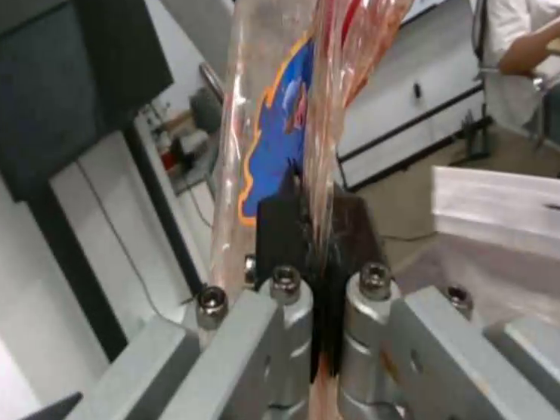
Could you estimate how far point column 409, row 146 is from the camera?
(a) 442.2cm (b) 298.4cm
(b) 298.4cm

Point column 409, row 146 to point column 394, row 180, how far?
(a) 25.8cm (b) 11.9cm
(a) 25.8cm

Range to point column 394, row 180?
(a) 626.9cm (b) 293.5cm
(b) 293.5cm

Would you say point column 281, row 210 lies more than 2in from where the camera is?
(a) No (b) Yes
(b) Yes

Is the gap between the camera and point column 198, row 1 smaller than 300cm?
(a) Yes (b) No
(a) Yes

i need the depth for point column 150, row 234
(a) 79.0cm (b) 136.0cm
(b) 136.0cm

